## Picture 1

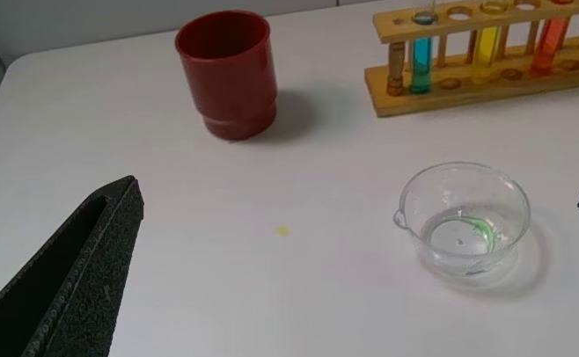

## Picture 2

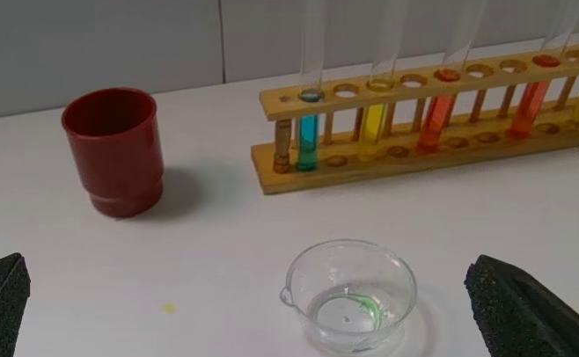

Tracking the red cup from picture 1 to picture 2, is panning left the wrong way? no
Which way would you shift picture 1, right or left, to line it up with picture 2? left
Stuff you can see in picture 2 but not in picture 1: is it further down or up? up
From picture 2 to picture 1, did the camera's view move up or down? down
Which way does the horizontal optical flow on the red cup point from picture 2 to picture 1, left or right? right
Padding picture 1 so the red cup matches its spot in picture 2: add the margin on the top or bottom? top
